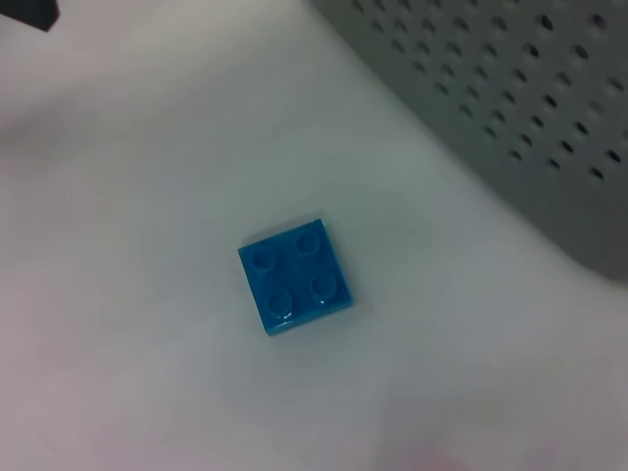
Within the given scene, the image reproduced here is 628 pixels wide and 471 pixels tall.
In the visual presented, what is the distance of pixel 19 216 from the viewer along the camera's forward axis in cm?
22.5

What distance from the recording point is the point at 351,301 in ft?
0.667

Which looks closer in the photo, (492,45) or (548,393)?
(492,45)

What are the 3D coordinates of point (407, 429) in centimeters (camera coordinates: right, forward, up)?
(3.0, 19.5, -6.3)

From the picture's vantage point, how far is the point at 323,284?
20.4 centimetres

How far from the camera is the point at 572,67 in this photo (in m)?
0.141

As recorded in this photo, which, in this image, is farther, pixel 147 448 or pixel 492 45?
pixel 147 448

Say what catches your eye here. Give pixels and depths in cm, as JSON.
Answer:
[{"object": "storage bin", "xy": [520, 118], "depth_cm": 17.0}, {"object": "blue studded block", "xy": [294, 280], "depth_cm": 20.5}]

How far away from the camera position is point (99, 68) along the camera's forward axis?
244 millimetres

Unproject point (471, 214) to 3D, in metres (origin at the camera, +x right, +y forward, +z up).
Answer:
(0.057, 0.216, 0.008)

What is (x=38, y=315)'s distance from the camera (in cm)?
21.3

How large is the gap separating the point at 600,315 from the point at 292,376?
0.107 metres

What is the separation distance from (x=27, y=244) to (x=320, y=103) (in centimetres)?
12.2

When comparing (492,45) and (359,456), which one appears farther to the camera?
(359,456)

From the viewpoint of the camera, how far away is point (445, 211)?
217mm

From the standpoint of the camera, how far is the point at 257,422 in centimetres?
19.8

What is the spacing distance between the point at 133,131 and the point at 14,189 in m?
0.049

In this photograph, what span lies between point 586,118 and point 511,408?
9.8cm
